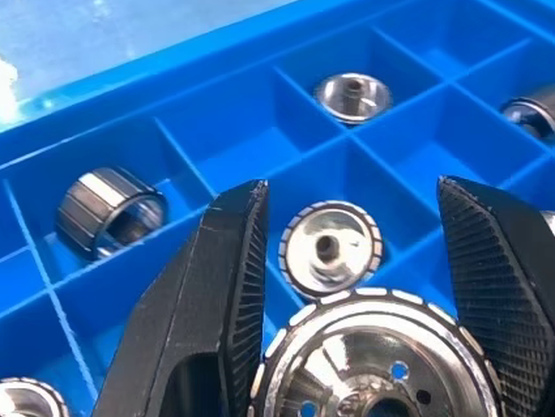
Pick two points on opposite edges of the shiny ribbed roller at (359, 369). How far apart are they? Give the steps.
Real size ≈ 3.2 cm
Edges: (261, 369), (492, 369)
Size in pixels = 492 − 261 = 231 px
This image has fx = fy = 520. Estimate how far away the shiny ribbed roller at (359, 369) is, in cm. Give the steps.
Distance = focal length × real size ÷ size in pixels = 520 × 3.2 ÷ 231 = 7.2 cm
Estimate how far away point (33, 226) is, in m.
0.181
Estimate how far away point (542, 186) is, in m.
0.198
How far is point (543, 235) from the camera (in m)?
0.075
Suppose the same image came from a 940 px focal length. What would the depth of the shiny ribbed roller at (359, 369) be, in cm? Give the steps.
Distance = focal length × real size ÷ size in pixels = 940 × 3.2 ÷ 231 = 13.0 cm
